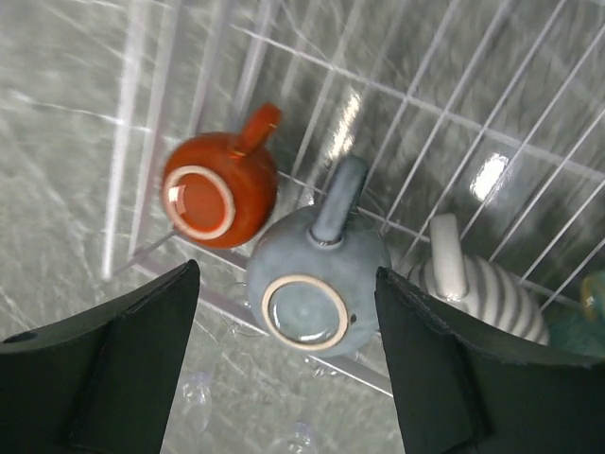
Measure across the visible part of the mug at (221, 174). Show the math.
Actual span ≈ 7.8 cm
Edges: (163, 172), (277, 177)
Apparent span = √((277 - 163)² + (177 - 172)²) = 114 px
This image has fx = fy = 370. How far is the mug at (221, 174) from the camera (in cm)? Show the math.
Distance from the camera = focal length · actual span / apparent span = 370 · 7.8 / 114 = 25.3 cm
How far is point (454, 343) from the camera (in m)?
0.076
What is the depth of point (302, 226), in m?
0.221
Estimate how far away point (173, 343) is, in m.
0.122
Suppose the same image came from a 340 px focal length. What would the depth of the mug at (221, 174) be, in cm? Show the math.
Distance from the camera = focal length · actual span / apparent span = 340 · 7.8 / 114 = 23.3 cm
